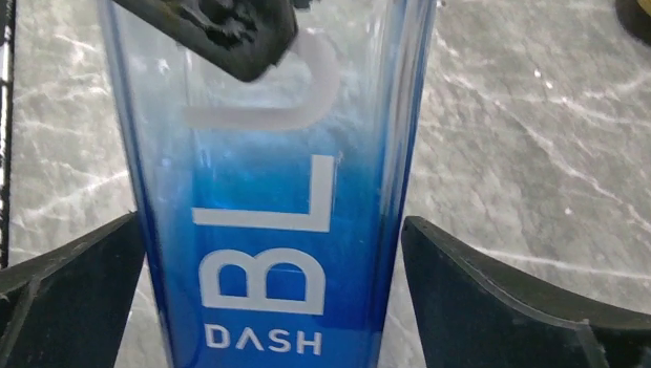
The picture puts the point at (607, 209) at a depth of 29 centimeters.
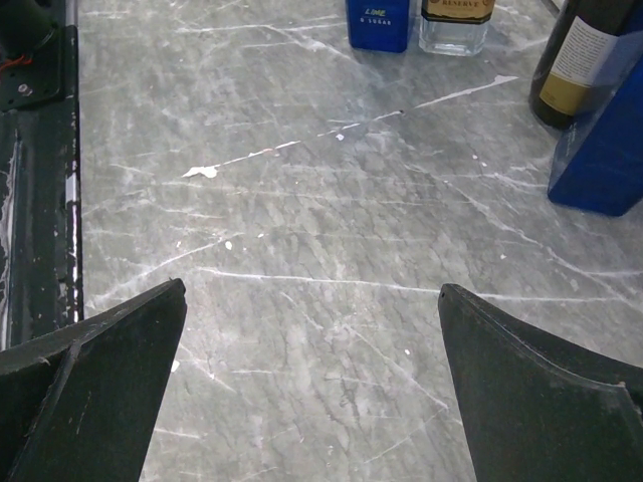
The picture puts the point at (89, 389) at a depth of 9 centimeters.
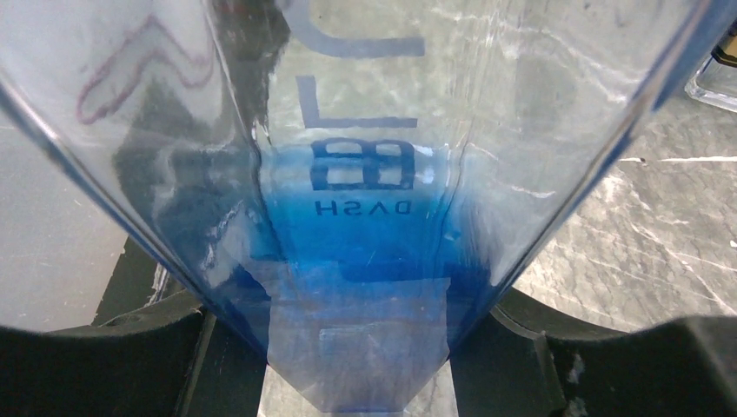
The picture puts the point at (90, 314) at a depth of 32 centimeters.
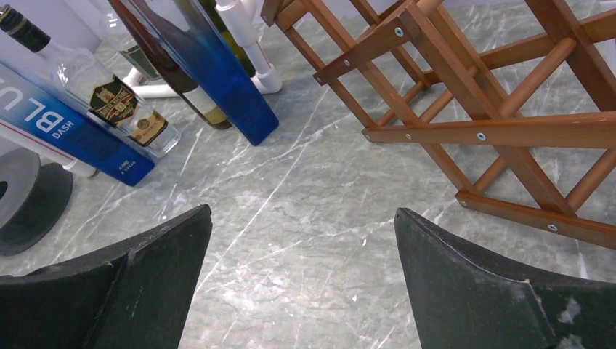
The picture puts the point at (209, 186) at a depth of 51 centimeters.
